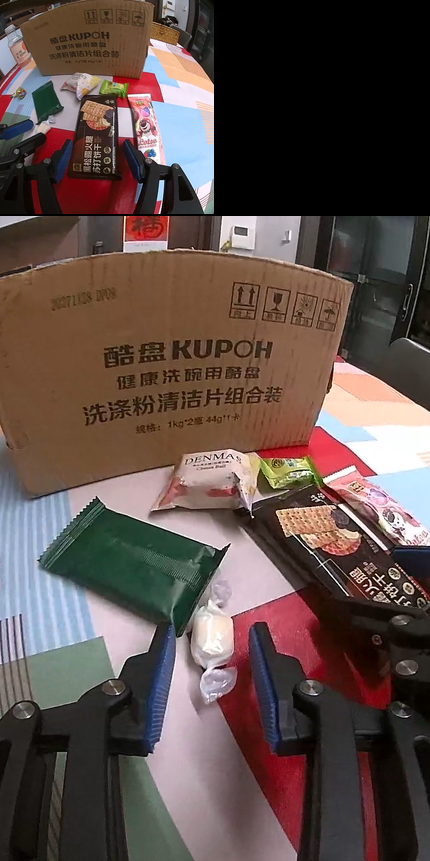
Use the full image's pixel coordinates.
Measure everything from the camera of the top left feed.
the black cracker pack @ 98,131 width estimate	5.4 cm
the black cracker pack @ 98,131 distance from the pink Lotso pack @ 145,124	6.3 cm
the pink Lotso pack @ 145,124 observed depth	12.2 cm
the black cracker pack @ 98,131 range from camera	12.0 cm
